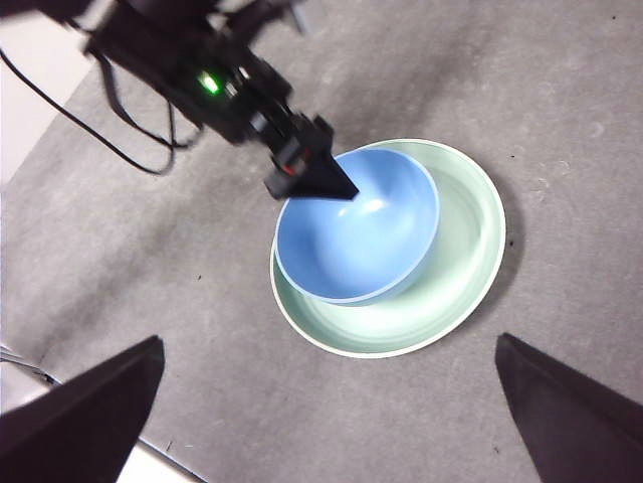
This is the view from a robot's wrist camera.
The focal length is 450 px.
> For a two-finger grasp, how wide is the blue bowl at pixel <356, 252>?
Approximately 130 mm.
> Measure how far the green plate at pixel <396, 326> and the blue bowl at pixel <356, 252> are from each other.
About 76 mm.
